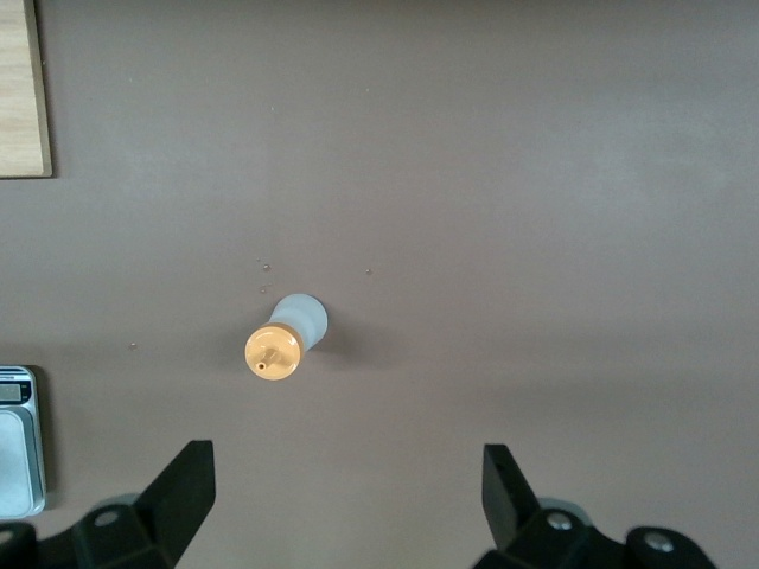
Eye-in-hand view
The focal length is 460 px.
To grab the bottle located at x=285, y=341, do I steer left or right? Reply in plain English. In this image, the bottle located at x=285, y=341 sits on the gripper's left.
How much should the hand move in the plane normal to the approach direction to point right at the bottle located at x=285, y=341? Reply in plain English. The sideways and vertical offset from the gripper's axis to the bottle located at x=285, y=341 is 0.079 m to the left and 0.025 m down.
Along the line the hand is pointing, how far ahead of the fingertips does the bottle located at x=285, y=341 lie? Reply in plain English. Counting only the direction the gripper points, the bottle located at x=285, y=341 is ahead of the jaw tips by 0.272 m.
